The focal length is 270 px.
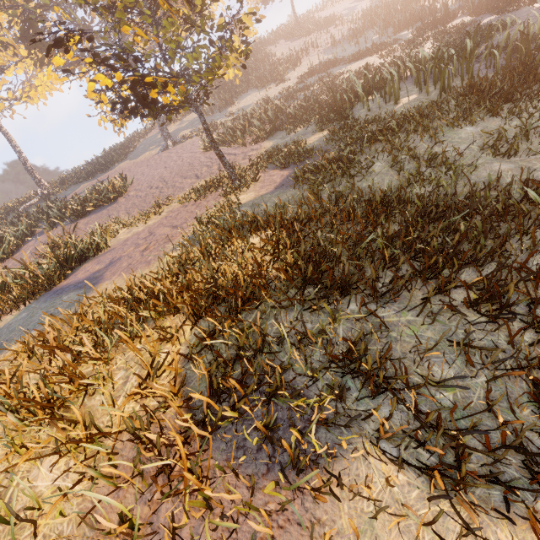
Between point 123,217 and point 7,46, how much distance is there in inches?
828

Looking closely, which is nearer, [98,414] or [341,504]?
[341,504]

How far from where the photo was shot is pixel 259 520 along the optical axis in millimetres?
1852

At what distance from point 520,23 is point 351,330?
10382mm

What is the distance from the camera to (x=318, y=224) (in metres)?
4.73

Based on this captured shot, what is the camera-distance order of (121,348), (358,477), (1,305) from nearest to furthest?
(358,477), (121,348), (1,305)

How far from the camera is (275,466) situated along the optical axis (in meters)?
2.12

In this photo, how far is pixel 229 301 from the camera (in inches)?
123

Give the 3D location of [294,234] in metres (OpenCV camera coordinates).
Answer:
(0.38, -0.57, 4.32)

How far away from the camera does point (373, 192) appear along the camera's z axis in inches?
188

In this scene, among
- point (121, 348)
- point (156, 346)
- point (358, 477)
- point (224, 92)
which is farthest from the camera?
point (224, 92)

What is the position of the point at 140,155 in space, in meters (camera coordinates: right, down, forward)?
(-12.43, -10.97, 25.91)

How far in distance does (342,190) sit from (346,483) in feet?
14.9

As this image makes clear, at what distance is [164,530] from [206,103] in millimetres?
10779

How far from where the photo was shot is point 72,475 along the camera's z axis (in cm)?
235

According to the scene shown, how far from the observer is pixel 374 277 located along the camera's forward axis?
2994mm

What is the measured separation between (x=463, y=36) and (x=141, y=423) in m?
19.1

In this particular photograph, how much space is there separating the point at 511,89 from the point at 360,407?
7725 mm

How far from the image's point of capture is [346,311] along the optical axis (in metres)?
3.14

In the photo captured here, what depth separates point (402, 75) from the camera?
11.4 metres

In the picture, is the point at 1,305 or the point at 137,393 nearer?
the point at 137,393

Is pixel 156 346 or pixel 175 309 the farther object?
pixel 175 309

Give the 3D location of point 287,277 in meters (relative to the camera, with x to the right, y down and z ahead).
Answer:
(0.21, 0.09, 3.35)
